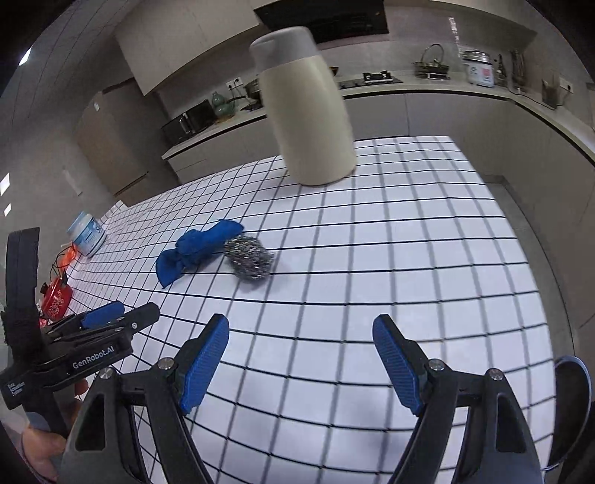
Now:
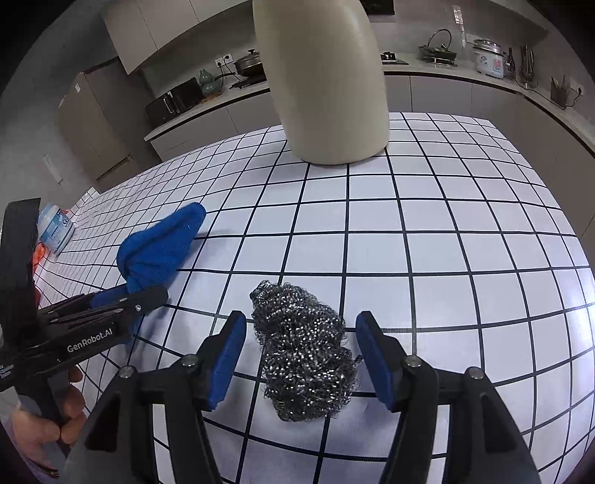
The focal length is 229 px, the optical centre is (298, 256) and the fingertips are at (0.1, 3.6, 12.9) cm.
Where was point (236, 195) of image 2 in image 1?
[253, 207]
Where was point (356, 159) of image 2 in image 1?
[330, 180]
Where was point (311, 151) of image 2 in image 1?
[302, 177]
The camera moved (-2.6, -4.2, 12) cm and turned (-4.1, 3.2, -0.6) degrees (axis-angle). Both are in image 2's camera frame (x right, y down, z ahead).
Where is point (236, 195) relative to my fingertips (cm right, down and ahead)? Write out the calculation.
Same point in image 1: (253, 207)
Lens distortion: small
With the camera's turn undone = (253, 207) rotated by (4.1, -3.2, 0.6) degrees = (239, 188)
Parallax in y = 188 − 195 = -7 px, too small to triangulate
Depth by eye ≈ 24.1 cm
Right of the camera ≈ -6.8 cm
Down from the camera ≈ -6.8 cm
From the fingertips = (right, down, depth) − fingertips = (-6.8, -6.8, 24.1) − (0.1, 3.6, 12.9) = (-6.9, -10.4, 11.2) cm
Would closing now pinch that exact spot? no
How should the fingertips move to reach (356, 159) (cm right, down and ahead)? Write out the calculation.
Same point in image 1: (330, 180)
Lens distortion: too large to triangulate
Depth by eye ≈ 21.2 cm
Right of the camera ≈ 5.9 cm
Down from the camera ≈ -9.8 cm
From the fingertips = (right, down, depth) − fingertips = (5.9, -9.8, 21.2) − (0.1, 3.6, 12.9) = (5.8, -13.4, 8.3) cm
Would closing now pinch that exact spot? no
